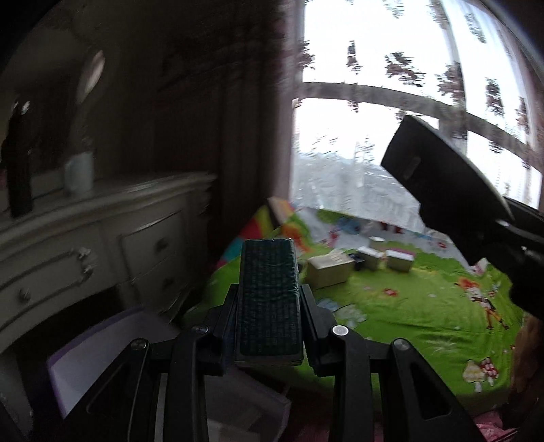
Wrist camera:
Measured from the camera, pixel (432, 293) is 15.3 in away.
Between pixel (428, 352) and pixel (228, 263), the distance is 16.3 in.
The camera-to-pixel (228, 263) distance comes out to 16.1 in.
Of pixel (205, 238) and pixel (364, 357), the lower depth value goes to pixel (364, 357).
